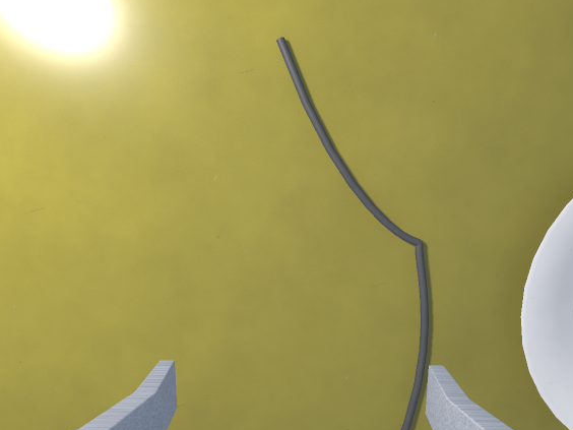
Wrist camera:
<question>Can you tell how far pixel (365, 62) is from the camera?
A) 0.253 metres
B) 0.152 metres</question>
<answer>A</answer>
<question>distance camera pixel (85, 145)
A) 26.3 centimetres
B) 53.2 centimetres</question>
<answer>A</answer>
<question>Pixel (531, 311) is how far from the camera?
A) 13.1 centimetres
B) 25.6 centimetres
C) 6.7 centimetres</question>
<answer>B</answer>
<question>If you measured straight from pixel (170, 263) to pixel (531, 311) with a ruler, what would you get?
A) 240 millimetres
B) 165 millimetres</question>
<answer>A</answer>
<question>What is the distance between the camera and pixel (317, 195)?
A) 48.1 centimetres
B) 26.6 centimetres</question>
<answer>B</answer>
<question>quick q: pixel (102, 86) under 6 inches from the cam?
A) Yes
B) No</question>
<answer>B</answer>
